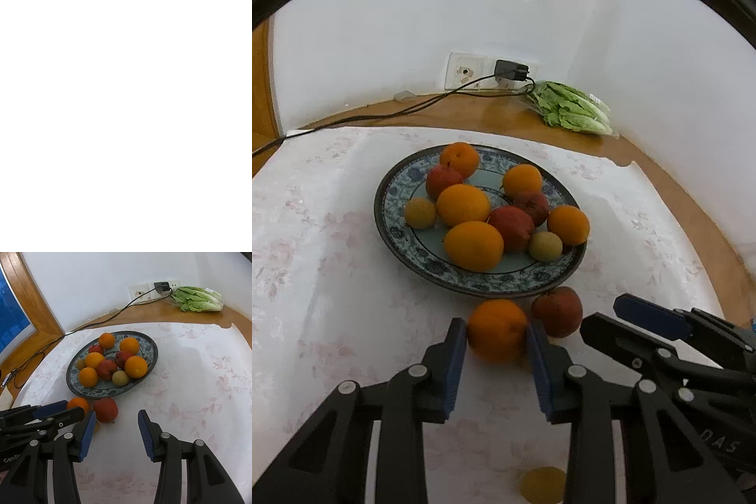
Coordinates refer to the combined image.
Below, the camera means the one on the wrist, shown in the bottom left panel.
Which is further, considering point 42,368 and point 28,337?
point 28,337

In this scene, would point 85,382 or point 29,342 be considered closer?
point 85,382

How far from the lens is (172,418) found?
13.3cm

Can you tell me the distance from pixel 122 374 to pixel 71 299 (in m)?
0.425

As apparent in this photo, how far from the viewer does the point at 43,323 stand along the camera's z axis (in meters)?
0.374

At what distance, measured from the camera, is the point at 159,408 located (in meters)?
0.147

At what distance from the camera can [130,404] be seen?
161 mm

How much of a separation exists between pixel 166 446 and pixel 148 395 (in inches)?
3.95

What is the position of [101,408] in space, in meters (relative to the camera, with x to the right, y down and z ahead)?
(-0.028, 0.036, 0.135)

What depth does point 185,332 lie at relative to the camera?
23.5cm

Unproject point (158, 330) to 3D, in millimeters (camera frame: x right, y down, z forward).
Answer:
(80, -115, 265)

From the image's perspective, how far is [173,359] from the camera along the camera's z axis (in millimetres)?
193

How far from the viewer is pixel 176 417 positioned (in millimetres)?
133

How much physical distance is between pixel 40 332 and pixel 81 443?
0.527 metres

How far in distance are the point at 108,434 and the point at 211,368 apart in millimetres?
184

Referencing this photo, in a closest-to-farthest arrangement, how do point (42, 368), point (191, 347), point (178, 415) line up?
point (178, 415)
point (191, 347)
point (42, 368)

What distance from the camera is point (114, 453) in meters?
0.122
